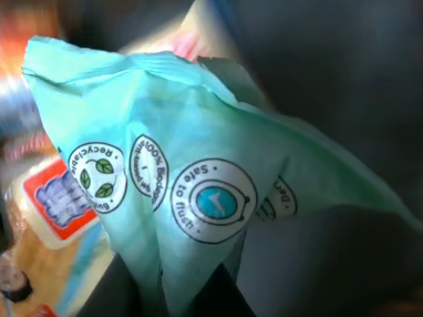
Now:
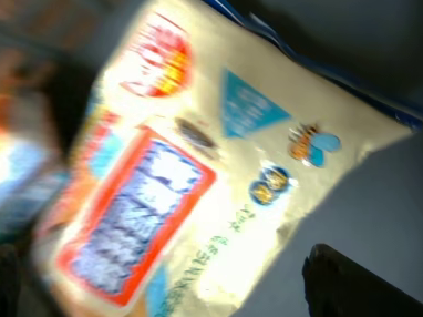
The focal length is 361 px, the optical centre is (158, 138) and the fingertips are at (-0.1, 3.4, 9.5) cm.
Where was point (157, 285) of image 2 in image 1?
[93, 234]
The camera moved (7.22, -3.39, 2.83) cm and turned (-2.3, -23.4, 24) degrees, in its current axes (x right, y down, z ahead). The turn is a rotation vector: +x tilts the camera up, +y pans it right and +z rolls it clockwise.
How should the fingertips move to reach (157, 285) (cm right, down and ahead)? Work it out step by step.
Same point in image 1: (93, 234)
Lens distortion: small
Without the rotation = (93, 234) rotated by (2.3, 23.4, -24) degrees = (282, 209)
Disparity in x = 282 - 157 = 125 px
Pixels from centre = 282 - 158 = 124 px
Depth = (focal length * move right - pixels from centre * move ahead) / disparity = (361 * 7.22 - 124 * 2.83) / 125 = (2606.42 - 350.92) / 125 = 2255.5 / 125 = 18.0 cm
Right of the camera = (x - centre x) * depth / focal length = (157 - 158) * 18.0 / 361 = 0.0 cm
Down from the camera = (y - centre y) * depth / focal length = (285 - 138) * 18.0 / 361 = 7.3 cm
Offset = (right, down, depth) - fingertips = (0.0, 7.3, 18.0) - (-0.1, 3.4, 9.5) = (0.1, 3.9, 8.5) cm
Would the fingertips close on that exact spot? no
